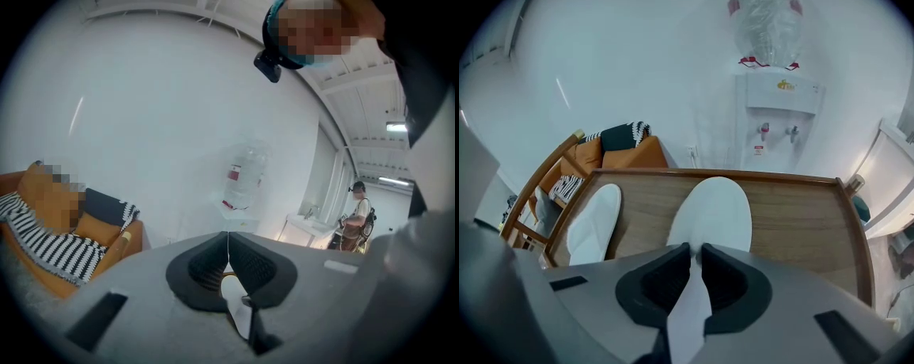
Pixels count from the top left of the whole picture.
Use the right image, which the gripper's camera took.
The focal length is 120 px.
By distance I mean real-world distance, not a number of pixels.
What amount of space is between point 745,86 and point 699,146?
54.5 cm

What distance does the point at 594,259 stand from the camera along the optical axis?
0.16 meters

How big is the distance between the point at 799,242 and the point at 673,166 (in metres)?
0.98

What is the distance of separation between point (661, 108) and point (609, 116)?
0.49m

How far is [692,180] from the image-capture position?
0.751 feet

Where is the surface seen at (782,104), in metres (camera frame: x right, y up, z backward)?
(0.280, 0.235, -0.253)

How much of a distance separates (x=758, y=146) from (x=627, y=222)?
1.595 ft

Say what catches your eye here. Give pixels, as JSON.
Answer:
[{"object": "wooden table", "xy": [812, 218]}]

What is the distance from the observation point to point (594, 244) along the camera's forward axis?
17.3cm

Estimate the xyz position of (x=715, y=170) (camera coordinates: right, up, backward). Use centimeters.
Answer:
(5.3, 2.2, -21.8)

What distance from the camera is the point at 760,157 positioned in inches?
17.16

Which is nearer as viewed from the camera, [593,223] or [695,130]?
[593,223]

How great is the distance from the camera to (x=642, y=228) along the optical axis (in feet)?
0.61

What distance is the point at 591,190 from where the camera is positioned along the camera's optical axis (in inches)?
11.64

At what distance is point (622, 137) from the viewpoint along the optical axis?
0.84 meters

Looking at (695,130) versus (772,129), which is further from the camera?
(695,130)

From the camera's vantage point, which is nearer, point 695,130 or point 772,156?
point 772,156

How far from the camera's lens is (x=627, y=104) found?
71.8 cm
